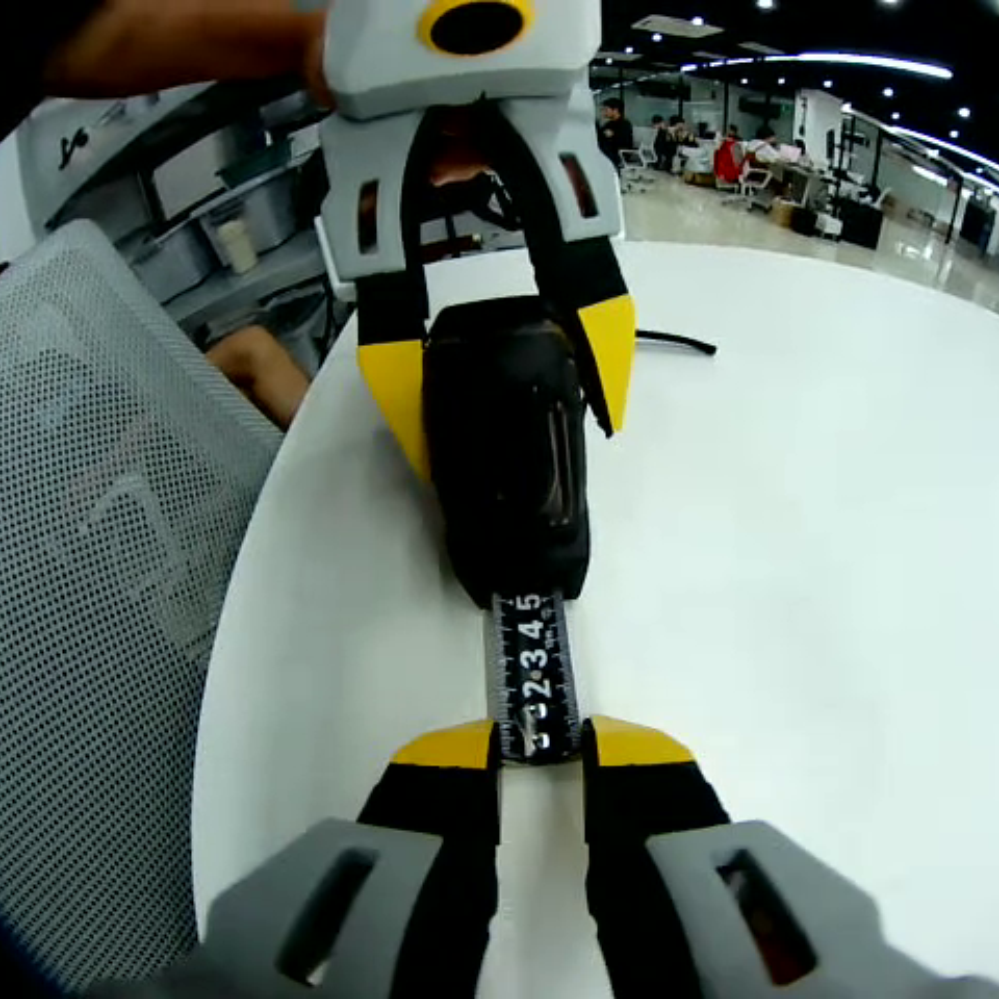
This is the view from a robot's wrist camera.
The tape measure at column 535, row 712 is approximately 2.3 centimetres in width.
